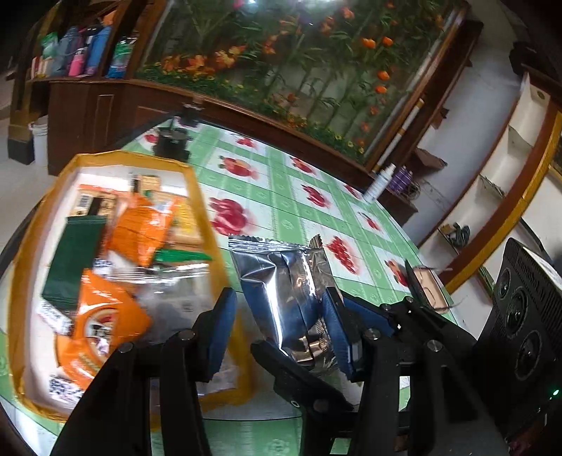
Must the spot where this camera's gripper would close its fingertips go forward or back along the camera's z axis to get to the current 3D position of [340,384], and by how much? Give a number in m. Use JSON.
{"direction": "forward", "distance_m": 0.059}

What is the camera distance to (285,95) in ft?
3.836

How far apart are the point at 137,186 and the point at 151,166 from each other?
43mm

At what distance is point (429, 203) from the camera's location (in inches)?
60.91

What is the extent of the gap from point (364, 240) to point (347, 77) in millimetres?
1270

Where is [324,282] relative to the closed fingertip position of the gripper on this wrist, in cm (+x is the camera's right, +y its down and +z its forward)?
(3.1, -0.4, 1.0)

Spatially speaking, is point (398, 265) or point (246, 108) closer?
point (398, 265)

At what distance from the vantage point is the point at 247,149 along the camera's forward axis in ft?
1.866

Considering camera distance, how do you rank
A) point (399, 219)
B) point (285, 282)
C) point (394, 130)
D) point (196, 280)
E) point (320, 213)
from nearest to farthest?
1. point (285, 282)
2. point (196, 280)
3. point (320, 213)
4. point (394, 130)
5. point (399, 219)

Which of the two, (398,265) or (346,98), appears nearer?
(398,265)

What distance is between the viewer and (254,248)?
0.129m

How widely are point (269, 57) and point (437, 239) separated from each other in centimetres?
163.3

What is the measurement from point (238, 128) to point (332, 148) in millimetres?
659

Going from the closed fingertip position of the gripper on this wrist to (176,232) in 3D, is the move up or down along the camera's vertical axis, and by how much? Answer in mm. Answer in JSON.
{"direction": "up", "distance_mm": 38}

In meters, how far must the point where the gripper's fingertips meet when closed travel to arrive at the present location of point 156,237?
0.104

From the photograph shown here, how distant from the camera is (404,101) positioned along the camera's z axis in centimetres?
119.9

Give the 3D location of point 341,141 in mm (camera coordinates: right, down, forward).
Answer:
(448, -682, 1412)

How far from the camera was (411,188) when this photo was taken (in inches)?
63.21

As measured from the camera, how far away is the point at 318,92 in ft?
3.875

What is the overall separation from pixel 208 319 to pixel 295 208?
14.42 inches

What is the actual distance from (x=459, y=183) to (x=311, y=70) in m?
1.441

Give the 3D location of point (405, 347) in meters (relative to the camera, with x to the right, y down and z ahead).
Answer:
(0.053, 0.047, 0.071)

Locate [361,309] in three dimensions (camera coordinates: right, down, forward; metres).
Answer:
(0.058, 0.052, 0.137)

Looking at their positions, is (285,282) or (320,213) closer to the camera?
(285,282)

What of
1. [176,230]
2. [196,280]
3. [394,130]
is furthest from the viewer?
[394,130]

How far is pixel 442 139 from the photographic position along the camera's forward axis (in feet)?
4.712

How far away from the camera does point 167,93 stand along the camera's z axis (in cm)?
94.9
